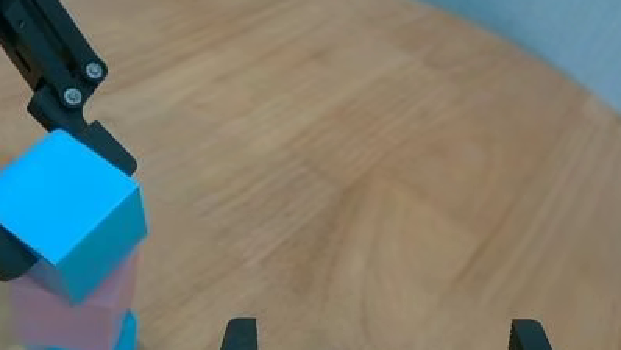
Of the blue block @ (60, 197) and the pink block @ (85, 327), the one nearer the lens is the blue block.
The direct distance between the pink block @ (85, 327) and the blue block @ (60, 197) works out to 1.9 inches.
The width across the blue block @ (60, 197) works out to 1.2 inches.
